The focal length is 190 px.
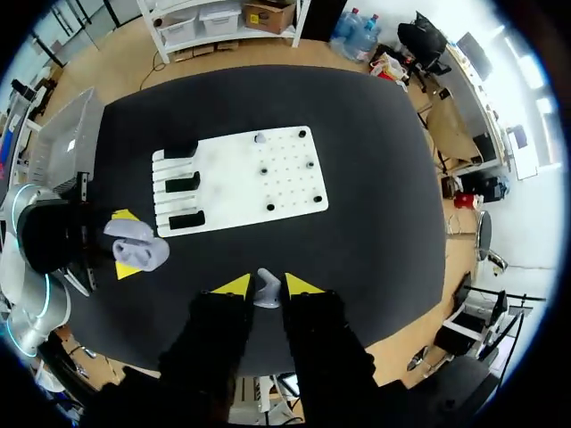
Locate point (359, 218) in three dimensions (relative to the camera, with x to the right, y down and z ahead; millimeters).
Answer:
(158, 19, 327)

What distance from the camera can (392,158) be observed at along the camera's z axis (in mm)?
351

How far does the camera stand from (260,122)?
0.323 m

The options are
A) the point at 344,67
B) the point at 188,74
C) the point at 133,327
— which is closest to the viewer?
the point at 133,327

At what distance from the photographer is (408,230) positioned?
1.116 feet

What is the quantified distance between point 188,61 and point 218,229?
1.644m

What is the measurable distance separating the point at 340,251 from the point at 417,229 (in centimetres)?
22.0

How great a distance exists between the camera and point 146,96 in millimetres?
304

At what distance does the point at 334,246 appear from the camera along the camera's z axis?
0.317 m

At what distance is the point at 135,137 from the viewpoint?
0.294 metres

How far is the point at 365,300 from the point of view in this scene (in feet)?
1.035

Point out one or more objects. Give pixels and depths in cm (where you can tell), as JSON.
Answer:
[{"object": "case", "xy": [136, 243], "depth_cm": 11.2}, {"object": "small lavender earbud", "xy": [266, 289]}]

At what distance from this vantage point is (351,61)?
1271 millimetres

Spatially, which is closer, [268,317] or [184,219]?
[184,219]

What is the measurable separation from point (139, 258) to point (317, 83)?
1.443ft

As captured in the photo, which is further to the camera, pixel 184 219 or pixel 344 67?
pixel 344 67

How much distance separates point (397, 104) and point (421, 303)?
1.761 ft

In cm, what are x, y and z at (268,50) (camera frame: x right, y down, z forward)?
(-5.4, -135.2, 119.9)
